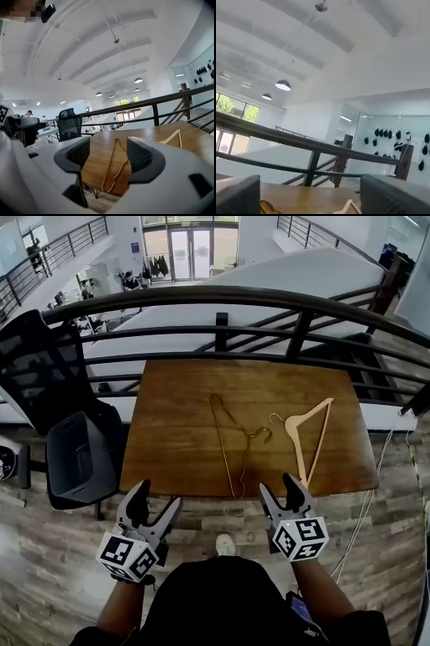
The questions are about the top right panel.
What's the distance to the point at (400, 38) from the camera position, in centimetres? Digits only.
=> 262.2
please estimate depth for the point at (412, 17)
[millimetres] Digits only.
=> 2233
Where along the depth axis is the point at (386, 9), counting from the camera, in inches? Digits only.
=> 91.8
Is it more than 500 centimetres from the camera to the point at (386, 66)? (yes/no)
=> No.
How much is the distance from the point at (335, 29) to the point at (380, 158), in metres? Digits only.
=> 3.230
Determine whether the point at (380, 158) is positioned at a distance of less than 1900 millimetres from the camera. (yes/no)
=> Yes.
